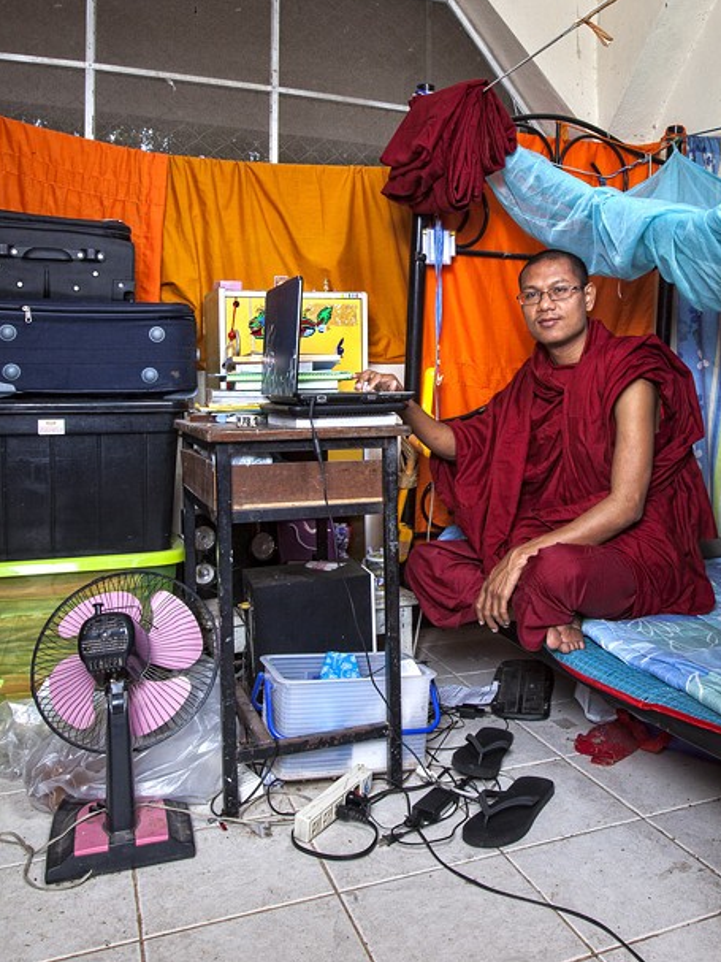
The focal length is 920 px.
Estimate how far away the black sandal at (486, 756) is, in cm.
225.2
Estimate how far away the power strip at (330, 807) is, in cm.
195.8
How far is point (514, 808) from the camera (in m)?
1.980
